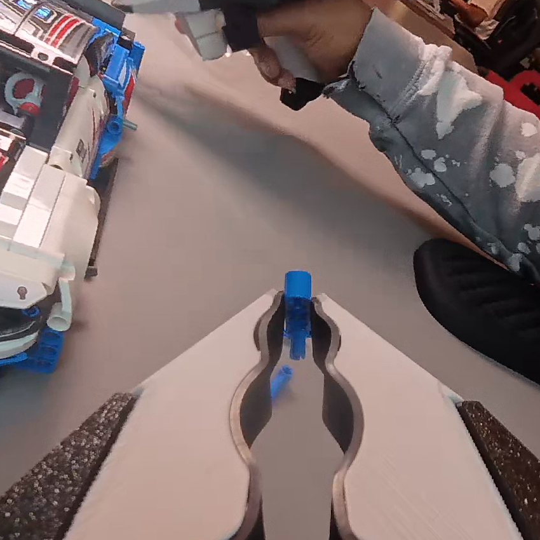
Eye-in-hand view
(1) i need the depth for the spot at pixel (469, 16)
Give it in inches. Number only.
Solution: 129.7
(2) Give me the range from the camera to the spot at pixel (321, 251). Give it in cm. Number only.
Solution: 36.5
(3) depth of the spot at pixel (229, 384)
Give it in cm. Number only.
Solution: 9.7
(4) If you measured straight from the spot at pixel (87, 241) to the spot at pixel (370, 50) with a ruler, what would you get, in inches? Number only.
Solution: 11.8
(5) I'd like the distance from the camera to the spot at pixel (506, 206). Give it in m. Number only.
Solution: 0.418
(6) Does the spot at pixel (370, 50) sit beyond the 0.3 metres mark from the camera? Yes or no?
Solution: Yes.
